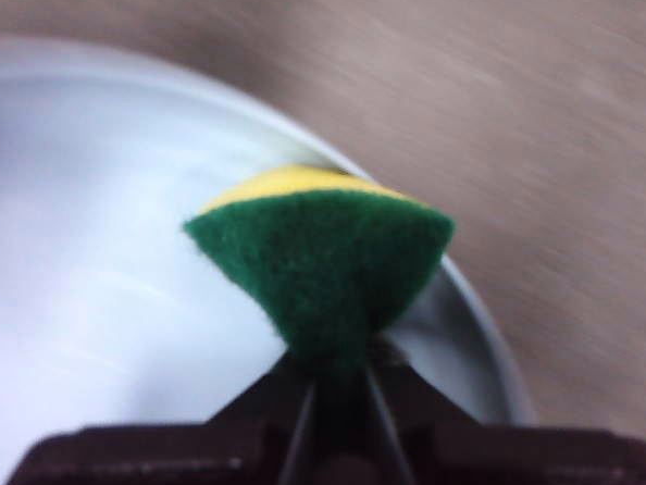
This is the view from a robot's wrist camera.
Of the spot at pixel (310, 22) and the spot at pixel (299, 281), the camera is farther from the spot at pixel (310, 22).
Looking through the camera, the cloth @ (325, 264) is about 10.1 centimeters away.
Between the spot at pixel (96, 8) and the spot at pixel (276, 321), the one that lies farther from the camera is the spot at pixel (96, 8).
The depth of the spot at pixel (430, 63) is 32.5 centimeters.
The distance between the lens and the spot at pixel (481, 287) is 27.8 centimeters.
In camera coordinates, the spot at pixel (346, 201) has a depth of 10.2 centimeters.
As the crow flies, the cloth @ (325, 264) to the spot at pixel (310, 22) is 27.4 centimeters.
